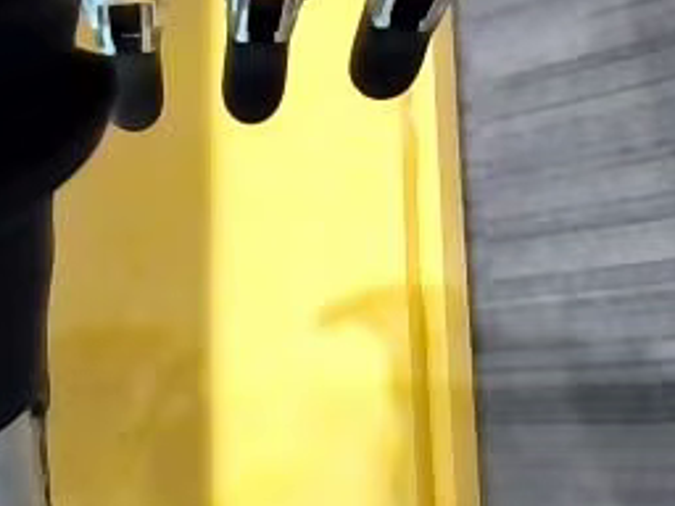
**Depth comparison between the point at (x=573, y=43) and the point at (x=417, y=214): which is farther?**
The point at (x=573, y=43).

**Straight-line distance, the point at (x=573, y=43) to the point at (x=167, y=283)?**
Approximately 0.376 metres.

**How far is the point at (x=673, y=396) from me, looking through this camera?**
Approximately 0.615 metres.

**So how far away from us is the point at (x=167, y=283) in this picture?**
Approximately 0.524 metres.

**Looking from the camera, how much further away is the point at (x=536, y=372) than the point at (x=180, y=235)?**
Approximately 0.119 metres.

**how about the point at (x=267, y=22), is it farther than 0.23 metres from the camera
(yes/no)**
No.

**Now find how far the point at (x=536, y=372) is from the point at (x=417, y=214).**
Approximately 0.223 metres.

